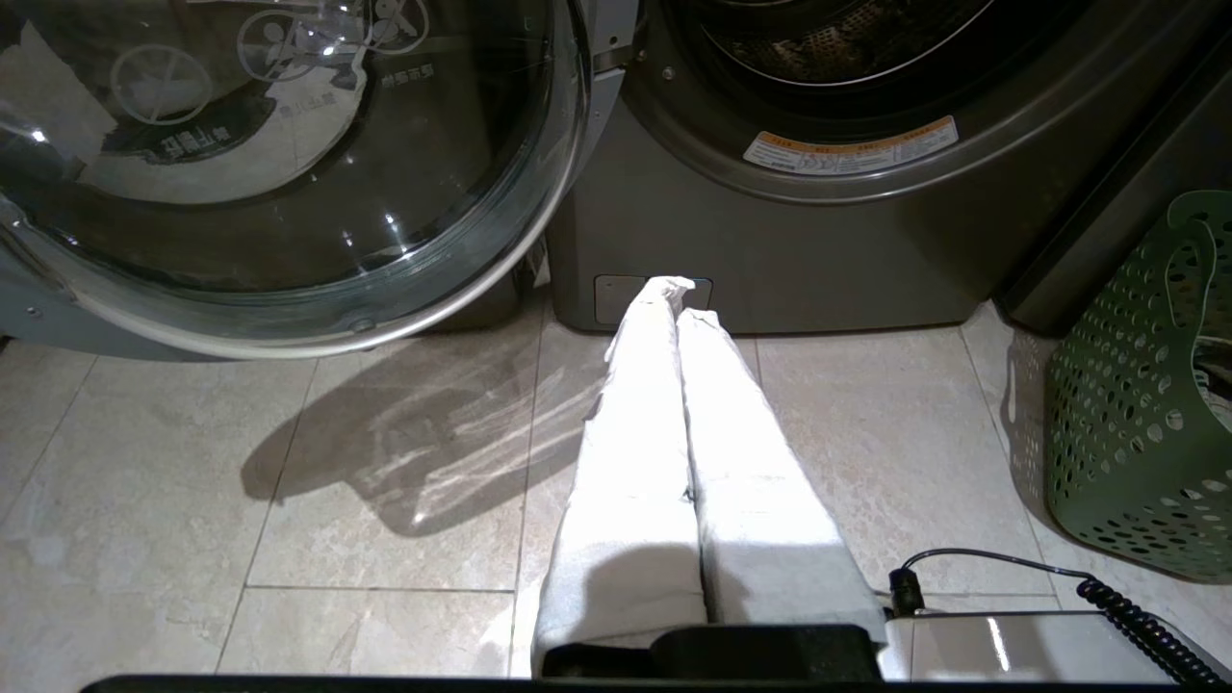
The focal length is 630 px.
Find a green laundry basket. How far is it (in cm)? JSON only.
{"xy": [1140, 439], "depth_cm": 66.3}
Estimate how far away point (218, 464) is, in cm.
87.4
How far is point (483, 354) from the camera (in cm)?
97.9
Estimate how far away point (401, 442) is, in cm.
89.7
